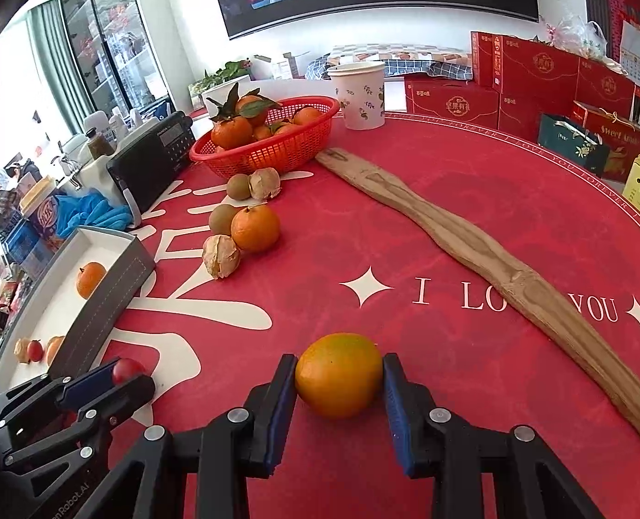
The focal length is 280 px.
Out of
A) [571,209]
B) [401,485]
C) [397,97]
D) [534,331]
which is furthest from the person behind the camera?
[397,97]

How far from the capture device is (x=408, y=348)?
12.7 cm

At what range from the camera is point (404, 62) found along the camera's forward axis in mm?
1110

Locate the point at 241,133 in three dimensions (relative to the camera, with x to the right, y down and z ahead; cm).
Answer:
(-8.1, -13.1, 26.4)

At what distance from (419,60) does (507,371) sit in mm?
1475

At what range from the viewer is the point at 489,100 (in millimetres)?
943

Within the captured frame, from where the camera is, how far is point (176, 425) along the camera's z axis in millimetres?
122

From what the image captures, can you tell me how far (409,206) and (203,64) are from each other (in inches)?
85.62

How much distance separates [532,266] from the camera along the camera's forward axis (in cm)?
14.1

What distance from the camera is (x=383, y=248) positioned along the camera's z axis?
0.178m

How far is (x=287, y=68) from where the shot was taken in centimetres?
140.5

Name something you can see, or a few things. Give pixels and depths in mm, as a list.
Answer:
- long wooden strip [498, 278]: 133 mm
- orange [339, 374]: 97 mm

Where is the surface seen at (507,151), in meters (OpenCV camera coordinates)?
(0.200, -0.125, 0.244)

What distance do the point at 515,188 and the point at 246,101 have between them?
282mm

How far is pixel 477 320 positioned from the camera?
0.128 meters

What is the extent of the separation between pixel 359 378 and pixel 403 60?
1492 millimetres

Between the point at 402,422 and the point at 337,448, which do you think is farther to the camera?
the point at 337,448

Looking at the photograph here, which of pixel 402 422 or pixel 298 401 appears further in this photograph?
pixel 298 401
